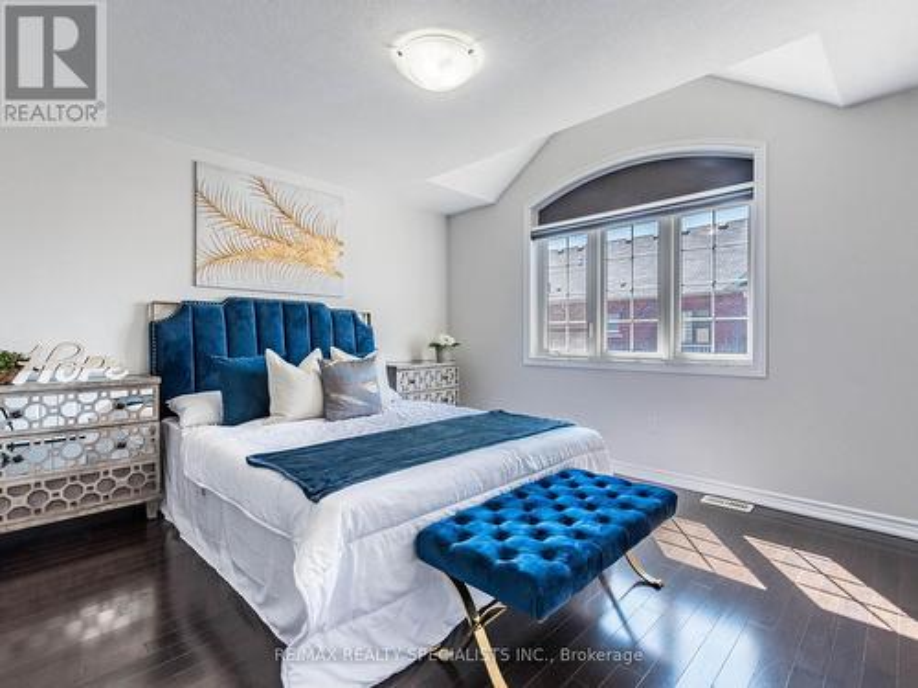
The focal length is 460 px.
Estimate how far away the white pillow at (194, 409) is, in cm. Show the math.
Endpoints: (168, 408), (222, 401)
True size ≈ 32.8 cm
Apparent size = √((222 - 168)² + (408 - 401)²) = 54 px
Distance = focal length × true size / apparent size = 460 × 32.8 / 54 = 279.4 cm
